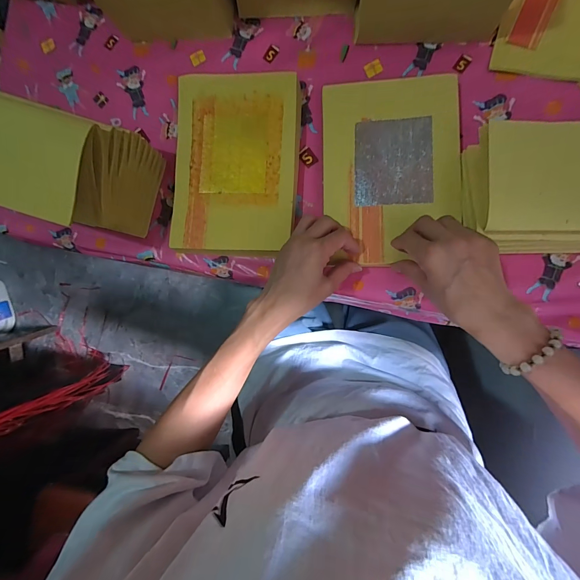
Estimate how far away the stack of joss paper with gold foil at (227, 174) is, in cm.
41.4
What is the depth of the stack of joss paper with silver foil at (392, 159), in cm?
38.3
